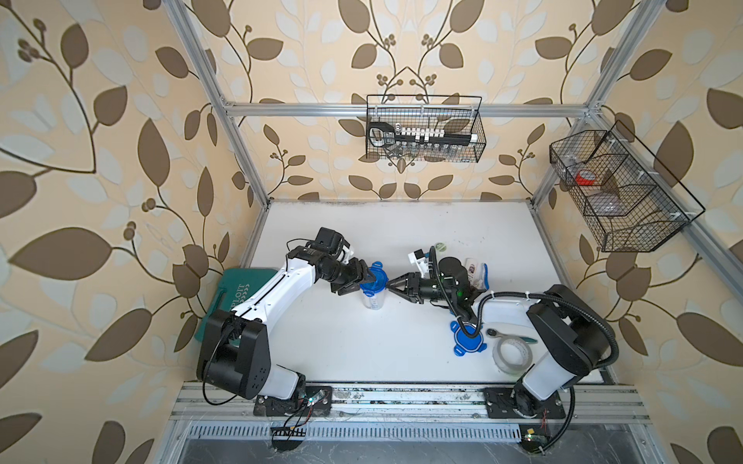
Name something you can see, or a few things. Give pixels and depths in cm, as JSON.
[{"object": "left clear toiletry cup", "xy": [375, 302], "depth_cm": 87.1}, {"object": "clear tape roll", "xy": [512, 355], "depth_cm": 83.1}]
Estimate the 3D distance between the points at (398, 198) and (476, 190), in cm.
33.4
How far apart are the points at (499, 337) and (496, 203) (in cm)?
59.1
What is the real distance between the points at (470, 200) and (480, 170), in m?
0.161
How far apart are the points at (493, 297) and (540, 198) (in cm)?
77.6
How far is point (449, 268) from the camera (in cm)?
69.7
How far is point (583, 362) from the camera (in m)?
0.447
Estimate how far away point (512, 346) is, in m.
0.843
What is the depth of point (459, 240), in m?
1.095
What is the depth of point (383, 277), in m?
0.836
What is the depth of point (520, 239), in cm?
110.4
